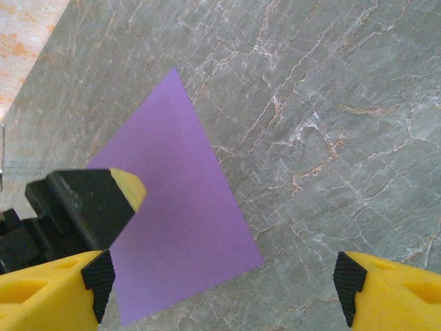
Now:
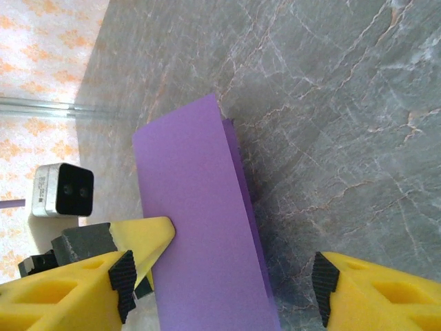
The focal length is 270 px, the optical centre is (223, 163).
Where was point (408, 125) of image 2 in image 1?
[293, 183]
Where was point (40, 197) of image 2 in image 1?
out of view
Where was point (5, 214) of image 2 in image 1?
out of view
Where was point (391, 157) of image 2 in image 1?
[285, 207]
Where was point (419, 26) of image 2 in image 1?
[291, 118]
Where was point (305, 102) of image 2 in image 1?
[223, 166]
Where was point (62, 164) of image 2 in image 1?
moved
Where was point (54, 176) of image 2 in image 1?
out of view
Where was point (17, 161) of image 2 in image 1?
out of view
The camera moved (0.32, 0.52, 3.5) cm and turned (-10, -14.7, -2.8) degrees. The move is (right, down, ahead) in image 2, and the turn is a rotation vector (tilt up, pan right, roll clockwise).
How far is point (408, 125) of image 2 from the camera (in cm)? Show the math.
Match in image 1: (293, 183)
Lens distortion: small
With the camera's turn undone = (293, 183) rotated by (10, 14.7, 2.8) degrees = (374, 141)
Parallax in x = 374 - 408 = -34 px
Pixels from centre = 374 - 223 = 151 px
Depth = (focal length * move right - pixels from centre * move ahead) / parallax = (270 * 0.32 - 151 * 3.5) / (-34) = (86.4 - 528.5) / (-34) = -442.1 / (-34) = 13.0 cm
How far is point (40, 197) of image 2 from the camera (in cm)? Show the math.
Match in image 1: out of view, so can't triangulate
Depth by eye ≈ 20.8 cm
